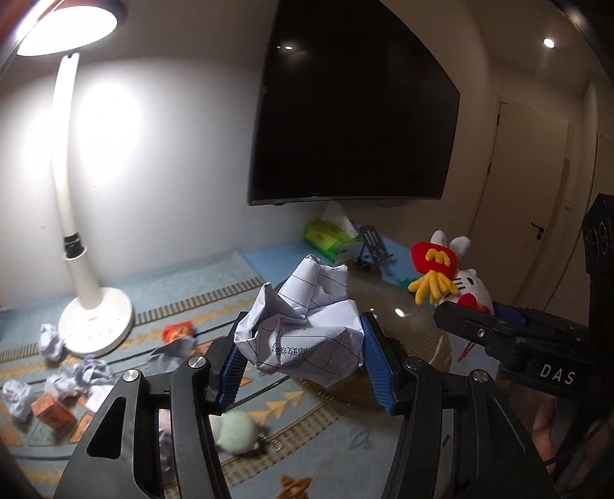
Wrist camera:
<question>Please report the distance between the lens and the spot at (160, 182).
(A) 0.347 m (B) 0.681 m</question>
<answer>A</answer>
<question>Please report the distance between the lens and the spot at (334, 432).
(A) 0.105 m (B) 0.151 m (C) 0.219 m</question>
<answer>C</answer>
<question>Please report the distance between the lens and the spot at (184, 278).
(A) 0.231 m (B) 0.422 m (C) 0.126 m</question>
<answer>B</answer>
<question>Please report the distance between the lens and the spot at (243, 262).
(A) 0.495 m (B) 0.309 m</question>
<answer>A</answer>
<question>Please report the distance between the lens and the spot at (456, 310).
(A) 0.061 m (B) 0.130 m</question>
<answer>B</answer>
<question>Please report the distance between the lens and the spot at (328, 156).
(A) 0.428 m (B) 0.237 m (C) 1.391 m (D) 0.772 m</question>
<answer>A</answer>
